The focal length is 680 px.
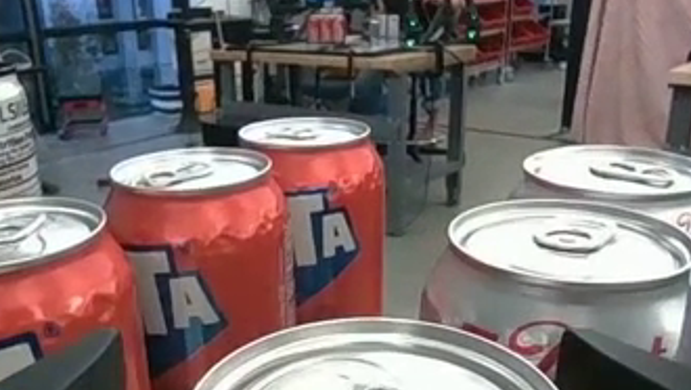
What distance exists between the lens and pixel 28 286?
0.15 metres

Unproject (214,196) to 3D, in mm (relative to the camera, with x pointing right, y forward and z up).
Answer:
(-40, 207, 0)

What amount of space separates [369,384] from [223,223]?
11.1 cm

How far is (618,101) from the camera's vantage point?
13.928ft

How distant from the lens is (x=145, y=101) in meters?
5.14

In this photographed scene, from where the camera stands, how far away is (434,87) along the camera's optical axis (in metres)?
3.52

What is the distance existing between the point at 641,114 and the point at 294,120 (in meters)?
4.30

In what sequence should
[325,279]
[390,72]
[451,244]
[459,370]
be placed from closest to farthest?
[459,370], [451,244], [325,279], [390,72]

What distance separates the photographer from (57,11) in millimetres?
4548

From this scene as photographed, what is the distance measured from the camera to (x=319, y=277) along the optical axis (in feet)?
0.86

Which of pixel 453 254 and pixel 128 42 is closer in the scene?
pixel 453 254

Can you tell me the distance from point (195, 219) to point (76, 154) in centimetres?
459.7

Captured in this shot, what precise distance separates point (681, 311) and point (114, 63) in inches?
203.84

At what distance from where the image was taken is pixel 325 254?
26.1cm

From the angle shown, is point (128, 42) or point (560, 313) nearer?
point (560, 313)

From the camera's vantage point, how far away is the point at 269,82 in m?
3.73

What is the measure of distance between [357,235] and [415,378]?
0.16m

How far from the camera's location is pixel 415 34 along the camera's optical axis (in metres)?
3.33

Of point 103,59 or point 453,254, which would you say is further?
point 103,59

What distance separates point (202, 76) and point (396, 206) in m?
2.31

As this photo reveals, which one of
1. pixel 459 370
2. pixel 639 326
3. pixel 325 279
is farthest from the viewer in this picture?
pixel 325 279

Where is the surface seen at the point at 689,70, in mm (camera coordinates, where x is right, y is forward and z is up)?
(1212, 2534, 435)

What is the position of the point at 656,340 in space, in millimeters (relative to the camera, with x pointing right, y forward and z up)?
(60, 135, -29)
